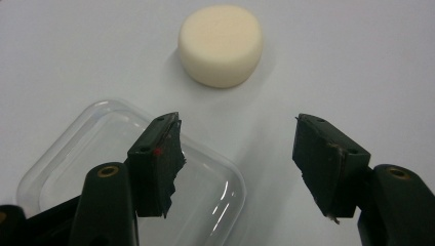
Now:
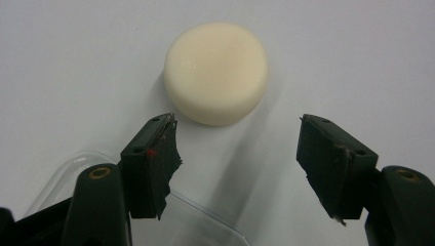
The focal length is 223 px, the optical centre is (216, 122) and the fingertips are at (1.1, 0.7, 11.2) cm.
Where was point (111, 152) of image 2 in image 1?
[132, 99]
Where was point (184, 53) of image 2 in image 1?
[195, 29]
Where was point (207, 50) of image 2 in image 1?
[214, 27]
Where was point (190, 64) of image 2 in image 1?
[200, 37]
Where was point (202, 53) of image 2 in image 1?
[210, 29]
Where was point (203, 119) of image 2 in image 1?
[208, 81]
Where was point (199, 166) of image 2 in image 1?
[204, 123]
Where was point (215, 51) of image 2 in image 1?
[221, 28]
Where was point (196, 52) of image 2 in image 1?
[205, 28]
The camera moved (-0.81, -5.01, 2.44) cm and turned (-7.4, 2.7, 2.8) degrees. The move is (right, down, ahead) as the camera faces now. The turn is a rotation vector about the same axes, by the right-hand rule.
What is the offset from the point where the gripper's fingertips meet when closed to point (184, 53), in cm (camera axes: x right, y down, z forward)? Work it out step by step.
In image 1: (195, 29)
Lens distortion: small
Corrected for the turn = (195, 29) rotated by (7.4, -2.7, -2.8) degrees = (177, -6)
Disparity in y = -6 - 53 = -59 px
Pixels from centre = -6 - 122 = -128 px
Depth = (focal length · move down - pixels from centre · move ahead) / disparity = (223 · (-5.01) - (-128) · 2.44) / (-59) = (-1117.23 - (-312.32)) / (-59) = -804.91 / (-59) = 13.6 cm
Right of the camera = (x - centre x) · depth / focal length = (184 - 216) · 13.6 / 223 = -2.0 cm
Down from the camera = (y - centre y) · depth / focal length = (53 - 122) · 13.6 / 223 = -4.2 cm
From the fingertips = (right, down, depth) - fingertips = (-2.0, -4.2, 13.6) - (1.1, 0.7, 11.2) = (-3.1, -4.9, 2.4) cm
Between the fingers? no
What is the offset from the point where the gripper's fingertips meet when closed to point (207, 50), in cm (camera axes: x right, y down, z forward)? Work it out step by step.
In image 1: (214, 27)
Lens distortion: small
Corrected for the turn = (214, 27) rotated by (7.4, -2.7, -2.8) degrees = (197, -9)
Disparity in y = -9 - 50 = -59 px
Pixels from centre = -9 - 122 = -131 px
Depth = (focal length · move down - pixels from centre · move ahead) / disparity = (223 · (-5.01) - (-131) · 2.44) / (-59) = (-1117.23 - (-319.64)) / (-59) = -797.59 / (-59) = 13.5 cm
Right of the camera = (x - centre x) · depth / focal length = (207 - 216) · 13.5 / 223 = -0.5 cm
Down from the camera = (y - centre y) · depth / focal length = (50 - 122) · 13.5 / 223 = -4.4 cm
From the fingertips = (right, down, depth) - fingertips = (-0.5, -4.4, 13.5) - (1.1, 0.7, 11.2) = (-1.6, -5.1, 2.3) cm
Between the fingers? no
